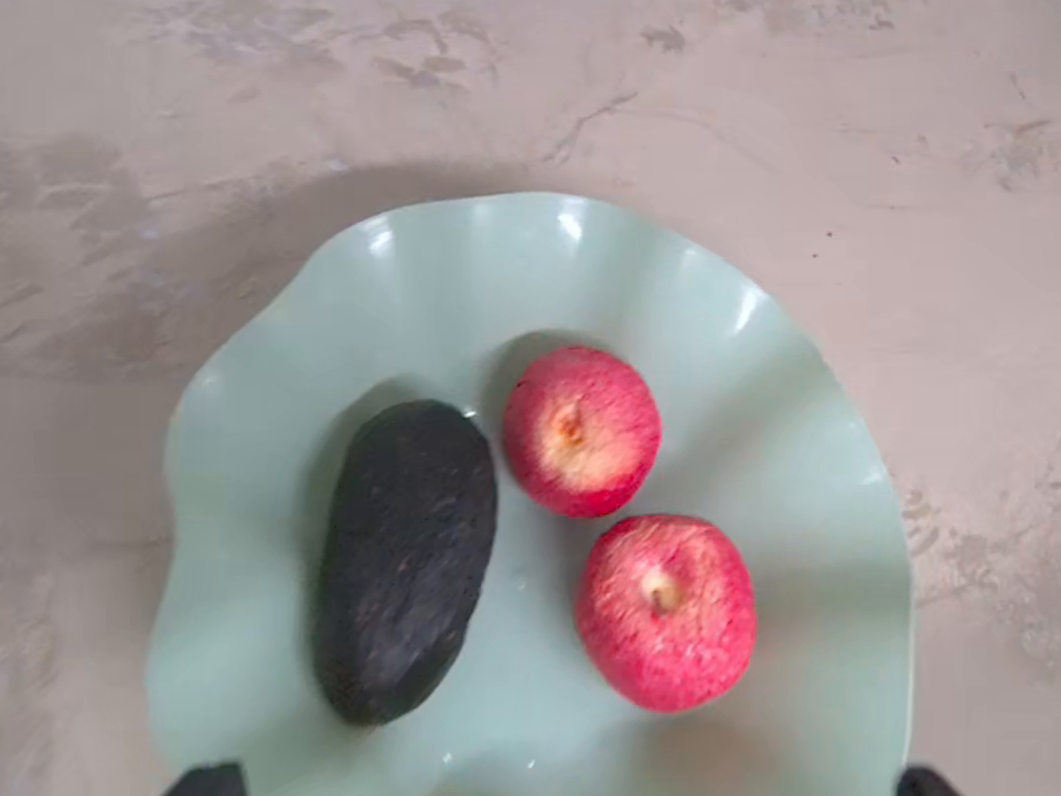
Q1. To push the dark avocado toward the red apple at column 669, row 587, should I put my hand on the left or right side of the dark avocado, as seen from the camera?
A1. left

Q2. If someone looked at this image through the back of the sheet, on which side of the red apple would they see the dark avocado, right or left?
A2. right

